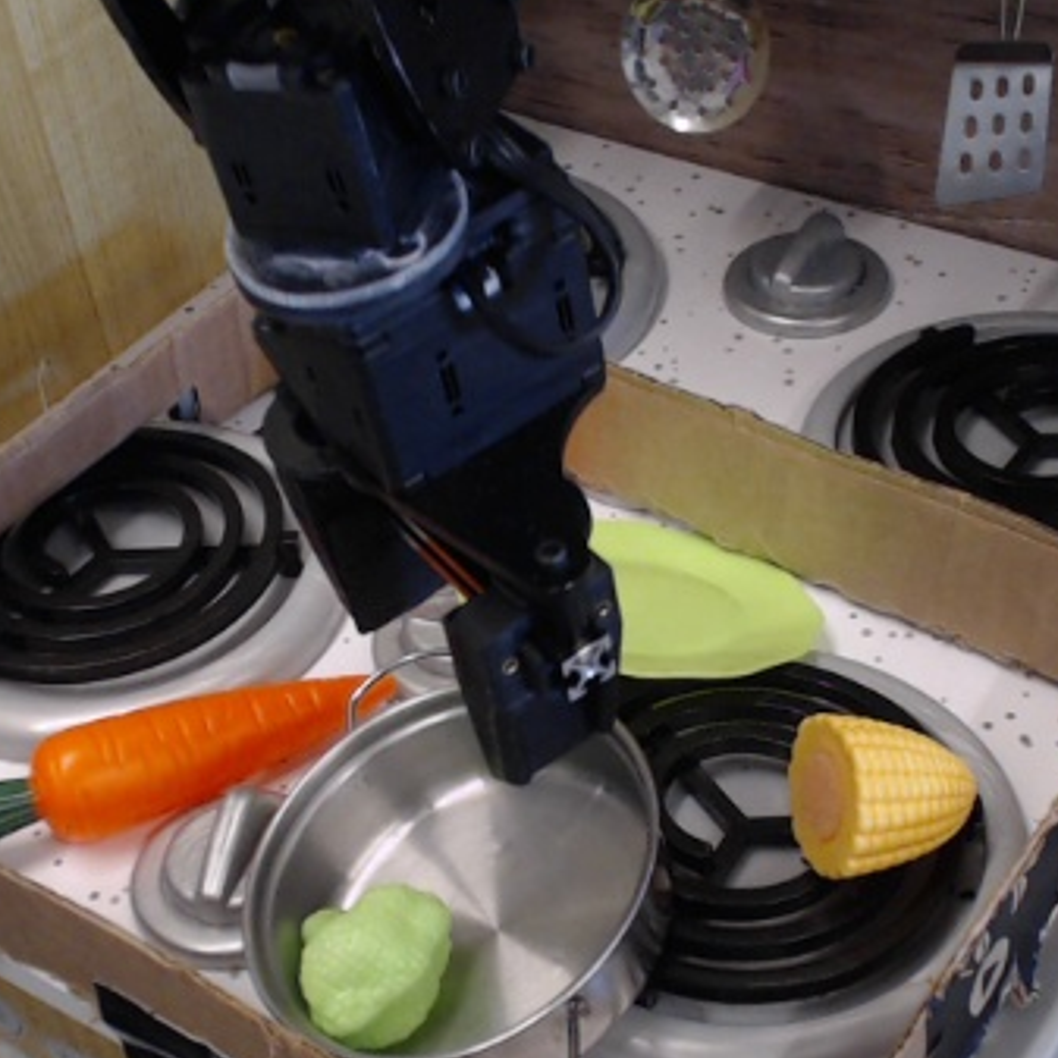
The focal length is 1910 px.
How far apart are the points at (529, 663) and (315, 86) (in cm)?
10.5
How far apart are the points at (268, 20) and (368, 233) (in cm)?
3.3
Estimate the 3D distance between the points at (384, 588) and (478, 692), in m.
0.062
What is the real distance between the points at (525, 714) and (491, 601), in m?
0.024
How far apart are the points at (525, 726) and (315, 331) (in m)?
0.080
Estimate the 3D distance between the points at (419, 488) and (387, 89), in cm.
7.1
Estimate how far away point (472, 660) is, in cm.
33.5
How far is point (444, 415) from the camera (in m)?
0.322
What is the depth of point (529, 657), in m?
0.331
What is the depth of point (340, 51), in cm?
27.2
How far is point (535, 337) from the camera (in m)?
0.325
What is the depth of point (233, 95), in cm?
27.7
